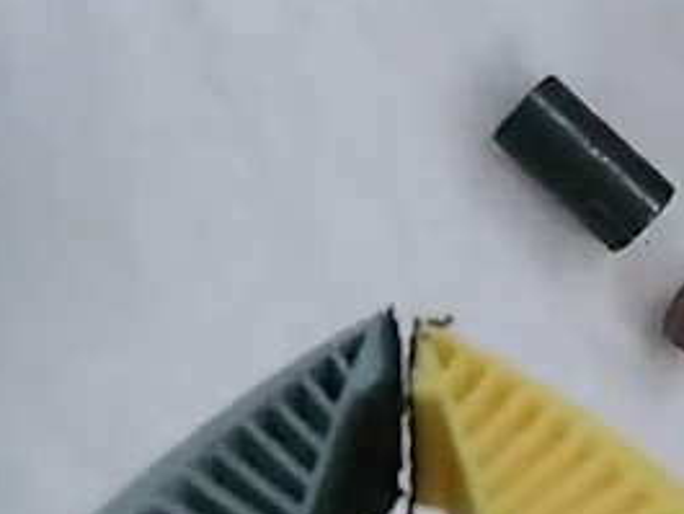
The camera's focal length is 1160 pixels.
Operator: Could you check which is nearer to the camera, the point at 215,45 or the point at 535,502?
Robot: the point at 535,502
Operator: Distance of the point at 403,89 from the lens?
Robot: ~23.6 centimetres
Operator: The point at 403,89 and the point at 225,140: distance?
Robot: ~3.8 centimetres
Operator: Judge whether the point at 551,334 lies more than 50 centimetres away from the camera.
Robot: no
